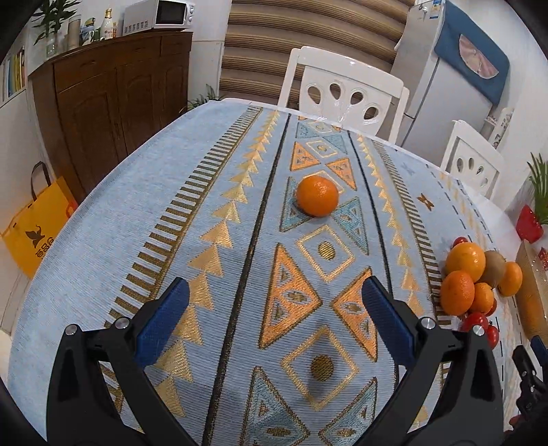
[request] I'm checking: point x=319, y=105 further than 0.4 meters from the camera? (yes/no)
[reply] yes
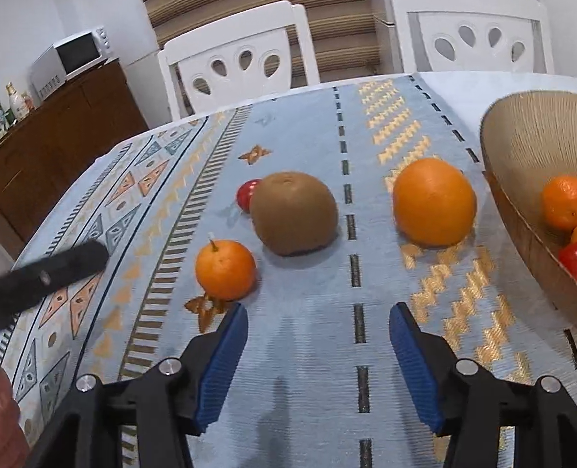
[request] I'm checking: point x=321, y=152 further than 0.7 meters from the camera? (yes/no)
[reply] no
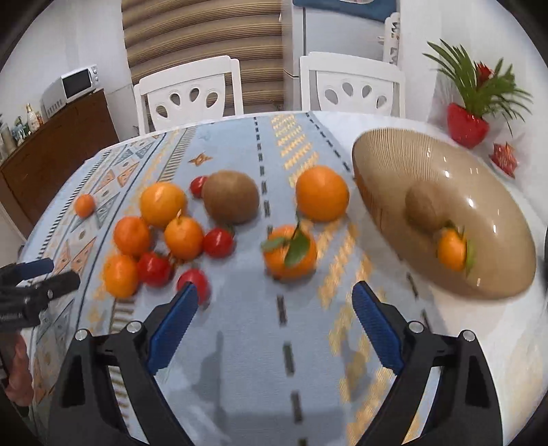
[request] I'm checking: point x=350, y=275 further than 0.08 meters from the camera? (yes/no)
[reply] yes
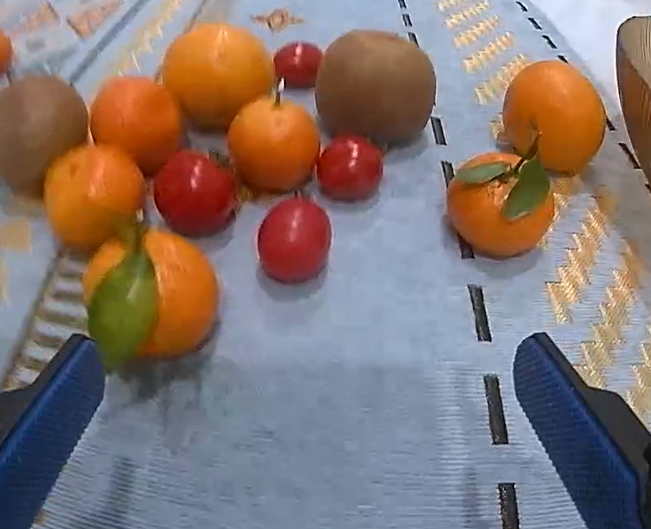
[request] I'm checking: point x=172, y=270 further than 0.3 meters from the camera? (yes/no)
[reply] no
